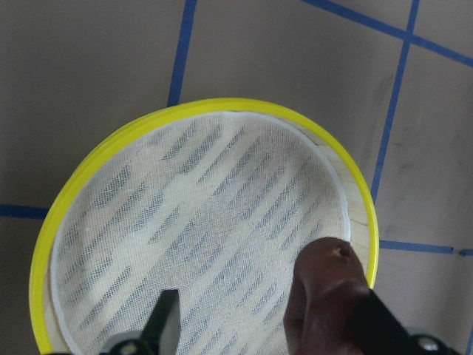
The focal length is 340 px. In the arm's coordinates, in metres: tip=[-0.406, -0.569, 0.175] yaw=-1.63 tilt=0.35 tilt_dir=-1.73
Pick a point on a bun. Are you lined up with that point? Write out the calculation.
Bun: pixel (325, 292)
Spot straight below the gripper: (214, 244)
Gap right in the image ≈ 0.011 m
Gap up in the image ≈ 0.018 m (as if seen from straight overhead; perspective puts the point's pixel below the landing spot)
Image right, in the arm's axes = (cos(yaw), sin(yaw)) = (cos(-1.63), sin(-1.63)) = (-0.059, -0.998)
Image up, in the arm's axes = (-sin(yaw), cos(yaw)) = (0.998, -0.059)
Move = gap right * image right + gap up * image up = 0.011 * (-0.059, -0.998) + 0.018 * (0.998, -0.059) = (0.017, -0.012) m
New position = tip + move = (-0.406, -0.569) + (0.017, -0.012) = (-0.389, -0.581) m
Length of the move = sqrt(0.017^2 + (-0.012)^2) = 0.021 m
Lined up (within 0.02 m)? 0.021 >= 0.02, so no
